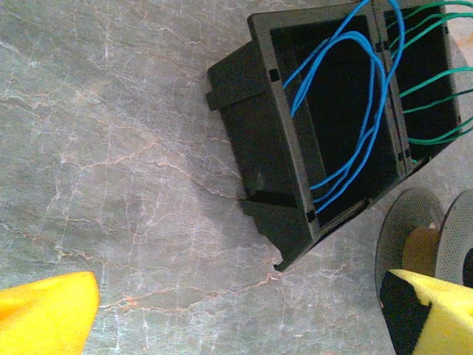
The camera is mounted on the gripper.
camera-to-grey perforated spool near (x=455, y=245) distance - 33 cm.
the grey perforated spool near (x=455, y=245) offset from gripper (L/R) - Right: 25 cm.
